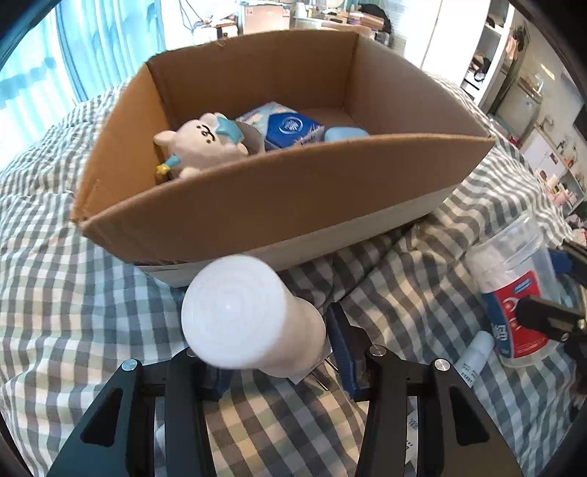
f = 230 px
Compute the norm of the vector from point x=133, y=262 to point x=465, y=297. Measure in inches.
approx 8.6 in
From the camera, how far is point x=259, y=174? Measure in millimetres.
About 63 mm.
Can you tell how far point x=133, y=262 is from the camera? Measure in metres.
Looks like 0.083 m.
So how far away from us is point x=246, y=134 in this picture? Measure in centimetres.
17.9 cm from the camera.
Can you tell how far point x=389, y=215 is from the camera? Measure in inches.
Roughly 4.8 in.
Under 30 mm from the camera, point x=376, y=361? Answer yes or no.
no
